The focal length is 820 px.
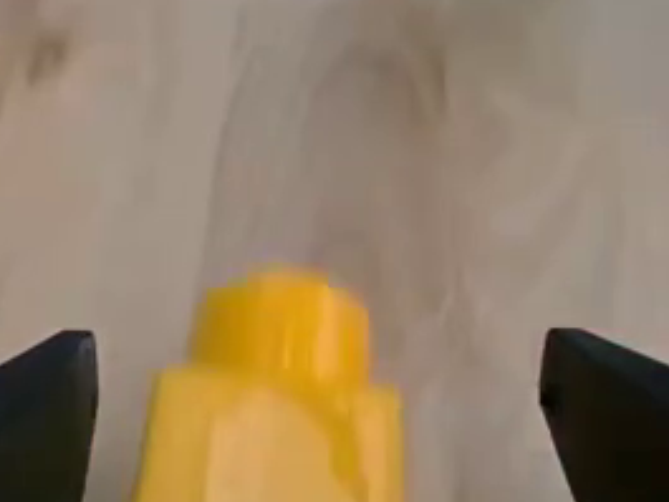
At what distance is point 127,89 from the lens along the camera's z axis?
0.17 m

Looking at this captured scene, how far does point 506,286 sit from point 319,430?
0.225ft

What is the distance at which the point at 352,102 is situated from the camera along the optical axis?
0.18m

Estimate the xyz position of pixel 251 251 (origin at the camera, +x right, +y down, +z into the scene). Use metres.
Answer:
(-0.016, 0.000, 0.153)

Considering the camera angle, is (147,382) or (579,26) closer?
(147,382)

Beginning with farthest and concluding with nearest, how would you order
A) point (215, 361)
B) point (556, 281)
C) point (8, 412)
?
point (556, 281)
point (215, 361)
point (8, 412)

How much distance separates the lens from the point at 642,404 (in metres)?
0.09

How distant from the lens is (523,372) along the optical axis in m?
0.14

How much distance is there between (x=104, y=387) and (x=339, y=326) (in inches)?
1.94

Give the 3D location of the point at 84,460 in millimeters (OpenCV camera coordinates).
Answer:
(-30, 25, 97)

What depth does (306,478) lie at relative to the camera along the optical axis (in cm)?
9.3

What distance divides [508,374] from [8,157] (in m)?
0.10

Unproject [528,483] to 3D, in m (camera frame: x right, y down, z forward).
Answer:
(0.030, 0.036, 0.133)

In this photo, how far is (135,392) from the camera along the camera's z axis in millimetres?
134

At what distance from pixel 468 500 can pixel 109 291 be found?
0.07 m

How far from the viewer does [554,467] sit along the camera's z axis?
13.5 cm

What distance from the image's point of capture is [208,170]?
6.41 inches

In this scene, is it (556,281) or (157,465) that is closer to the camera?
(157,465)

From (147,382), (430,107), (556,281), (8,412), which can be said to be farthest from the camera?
(430,107)

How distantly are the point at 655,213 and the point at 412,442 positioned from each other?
0.07 meters

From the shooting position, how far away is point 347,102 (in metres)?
0.18

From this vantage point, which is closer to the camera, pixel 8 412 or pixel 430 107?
pixel 8 412
